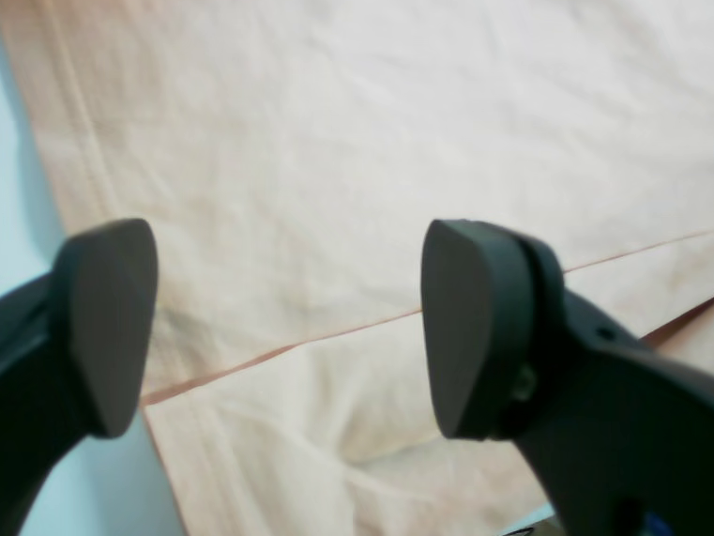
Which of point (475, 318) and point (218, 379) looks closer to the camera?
point (475, 318)

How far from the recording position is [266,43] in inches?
7.34

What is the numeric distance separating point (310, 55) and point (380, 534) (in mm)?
186

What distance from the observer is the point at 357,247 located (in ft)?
0.65

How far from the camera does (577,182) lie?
0.23m

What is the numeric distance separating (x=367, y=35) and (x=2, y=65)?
130 mm

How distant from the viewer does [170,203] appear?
17.8 cm

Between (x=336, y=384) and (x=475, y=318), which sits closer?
(x=475, y=318)

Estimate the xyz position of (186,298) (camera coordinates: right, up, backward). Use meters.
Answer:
(-0.062, -0.011, -0.180)

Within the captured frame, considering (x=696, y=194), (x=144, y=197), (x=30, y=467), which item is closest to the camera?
(x=30, y=467)

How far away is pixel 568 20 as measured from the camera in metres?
0.23

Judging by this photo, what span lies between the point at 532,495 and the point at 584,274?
0.10 metres

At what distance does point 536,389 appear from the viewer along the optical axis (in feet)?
0.28

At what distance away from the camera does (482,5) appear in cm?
21.3

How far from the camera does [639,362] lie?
0.07m

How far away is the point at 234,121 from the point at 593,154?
0.15m

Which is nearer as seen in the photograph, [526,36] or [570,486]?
[570,486]

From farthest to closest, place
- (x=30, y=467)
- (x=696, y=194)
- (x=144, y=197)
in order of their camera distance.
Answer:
(x=696, y=194) > (x=144, y=197) > (x=30, y=467)

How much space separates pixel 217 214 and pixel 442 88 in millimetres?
101

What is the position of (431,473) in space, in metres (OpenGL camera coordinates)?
(0.029, -0.083, -0.208)

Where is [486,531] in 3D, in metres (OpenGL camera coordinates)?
(0.053, -0.109, -0.214)

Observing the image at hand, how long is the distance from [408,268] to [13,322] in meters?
0.15

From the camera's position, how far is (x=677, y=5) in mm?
243
